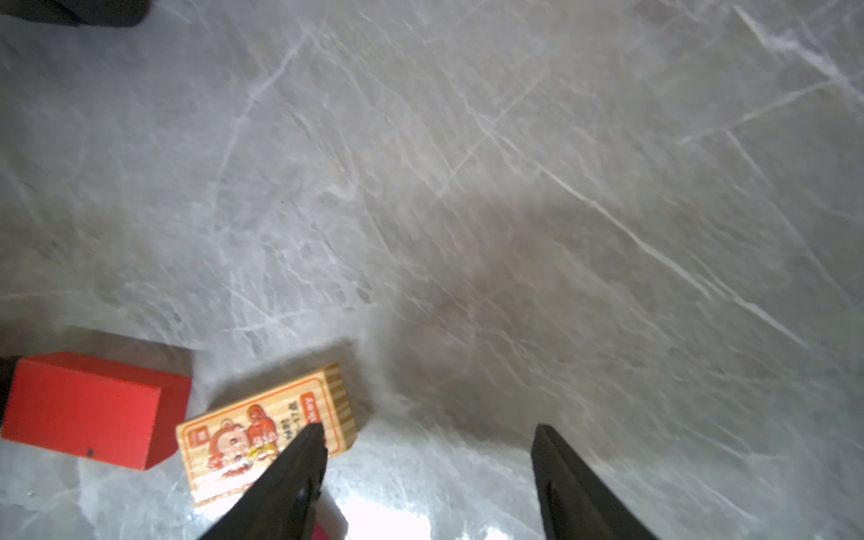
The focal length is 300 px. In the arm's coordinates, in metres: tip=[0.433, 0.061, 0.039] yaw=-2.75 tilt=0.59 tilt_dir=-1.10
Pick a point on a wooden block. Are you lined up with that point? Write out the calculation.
Wooden block: pixel (232, 441)
Going straight down, the gripper lands at: (434, 412)
Error right in the image ~ -0.074 m
Error up in the image ~ -0.007 m
Image right, in the arm's axes = (cos(yaw), sin(yaw)) = (cos(-2.75), sin(-2.75)) = (-0.924, -0.382)
Image up, in the arm's axes = (-sin(yaw), cos(yaw)) = (0.382, -0.924)
Move = error right * image right + error up * image up = -0.074 * (-0.924, -0.382) + (-0.007) * (0.382, -0.924) = (0.066, 0.035) m
New position = tip + move = (0.433, 0.061) + (0.066, 0.035) = (0.499, 0.096) m
Length of the move = sqrt(0.066**2 + 0.035**2) = 0.075 m
Lined up (within 0.02 m)? 0.075 >= 0.02, so no
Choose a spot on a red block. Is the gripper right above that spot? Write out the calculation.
Red block: pixel (91, 407)
Going straight down, the gripper lands at: (434, 412)
Error right in the image ~ -0.130 m
Error up in the image ~ 0.003 m
Image right, in the arm's axes = (cos(yaw), sin(yaw)) = (cos(-2.75), sin(-2.75)) = (-0.924, -0.382)
Image up, in the arm's axes = (-sin(yaw), cos(yaw)) = (0.382, -0.924)
Move = error right * image right + error up * image up = -0.130 * (-0.924, -0.382) + 0.003 * (0.382, -0.924) = (0.121, 0.047) m
New position = tip + move = (0.433, 0.061) + (0.121, 0.047) = (0.554, 0.108) m
Length of the move = sqrt(0.121**2 + 0.047**2) = 0.130 m
Lined up (within 0.02 m)? 0.130 >= 0.02, so no
